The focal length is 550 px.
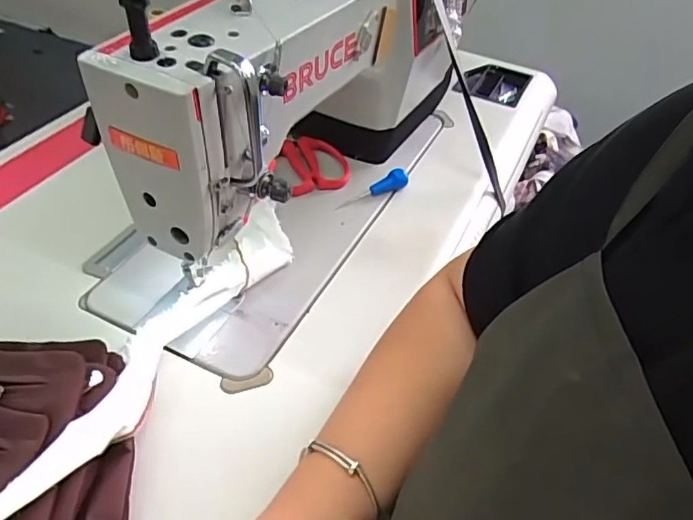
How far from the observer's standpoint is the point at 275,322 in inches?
19.42

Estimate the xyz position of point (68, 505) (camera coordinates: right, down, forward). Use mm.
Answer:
(-166, 147, 339)

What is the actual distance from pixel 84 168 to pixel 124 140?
19.2cm

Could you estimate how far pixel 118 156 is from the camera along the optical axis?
15.65 inches

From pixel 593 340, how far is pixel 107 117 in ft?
1.07

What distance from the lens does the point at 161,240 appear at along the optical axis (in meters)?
0.44

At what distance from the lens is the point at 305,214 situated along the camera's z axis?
1.912ft

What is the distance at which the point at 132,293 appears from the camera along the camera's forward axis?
1.671 ft

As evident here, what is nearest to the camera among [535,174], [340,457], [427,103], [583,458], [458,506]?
[583,458]

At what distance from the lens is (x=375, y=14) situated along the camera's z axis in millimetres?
496

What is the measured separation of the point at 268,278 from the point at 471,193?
0.894 ft

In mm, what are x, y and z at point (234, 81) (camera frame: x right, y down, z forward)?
(-72, -114, 357)

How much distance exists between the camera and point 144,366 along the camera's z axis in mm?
431

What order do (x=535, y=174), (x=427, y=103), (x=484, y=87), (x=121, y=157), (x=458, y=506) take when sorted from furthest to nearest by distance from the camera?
(x=535, y=174)
(x=484, y=87)
(x=427, y=103)
(x=121, y=157)
(x=458, y=506)

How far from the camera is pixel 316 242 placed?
564mm

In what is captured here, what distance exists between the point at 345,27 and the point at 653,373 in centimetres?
37.7

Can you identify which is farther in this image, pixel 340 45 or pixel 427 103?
pixel 427 103

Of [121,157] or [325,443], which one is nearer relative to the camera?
[325,443]

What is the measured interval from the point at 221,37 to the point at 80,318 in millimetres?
275

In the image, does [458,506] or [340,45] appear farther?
[340,45]

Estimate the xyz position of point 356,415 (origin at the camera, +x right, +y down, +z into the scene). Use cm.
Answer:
(0.7, 10.0, 35.8)

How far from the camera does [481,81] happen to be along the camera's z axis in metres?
0.83

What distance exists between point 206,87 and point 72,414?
0.23 m
